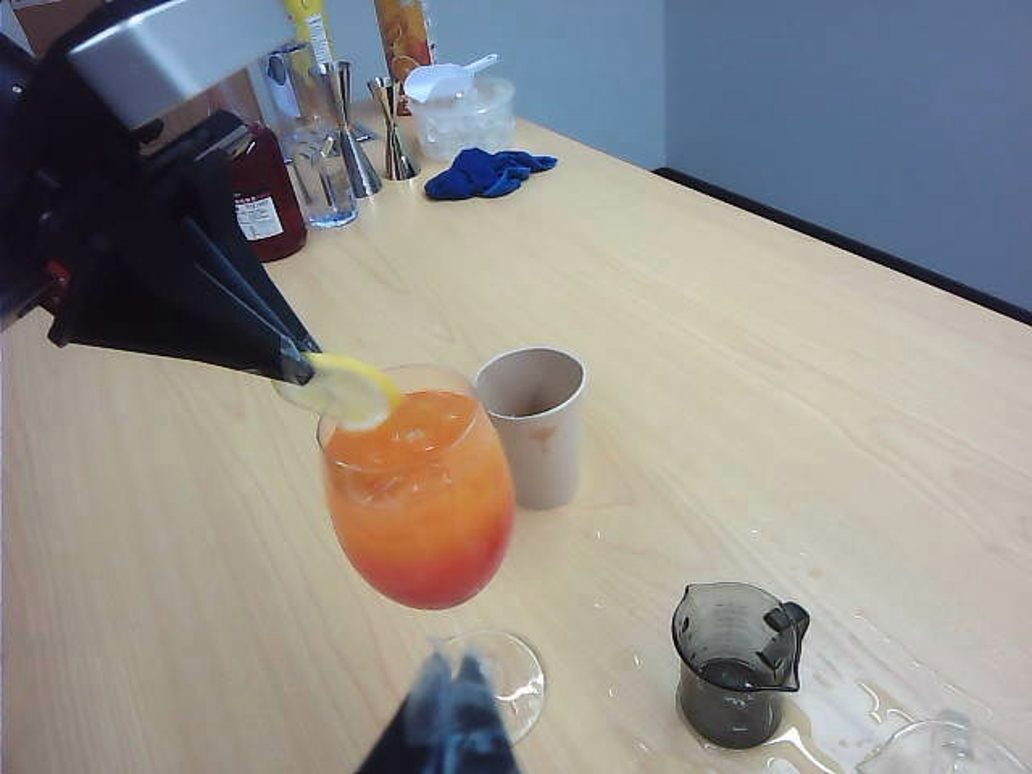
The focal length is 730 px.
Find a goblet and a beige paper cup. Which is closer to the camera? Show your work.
Goblet: pixel (423, 500), depth ≈ 27.4 cm
Beige paper cup: pixel (537, 423), depth ≈ 44.7 cm
Comparison: 27.4 < 44.7
Closer to the camera: goblet
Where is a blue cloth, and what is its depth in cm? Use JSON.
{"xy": [494, 168], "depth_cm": 96.9}
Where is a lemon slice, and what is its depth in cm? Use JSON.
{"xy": [342, 387], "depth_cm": 29.4}
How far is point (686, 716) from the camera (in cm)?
38.3
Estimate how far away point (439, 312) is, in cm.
73.6
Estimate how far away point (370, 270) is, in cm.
83.0
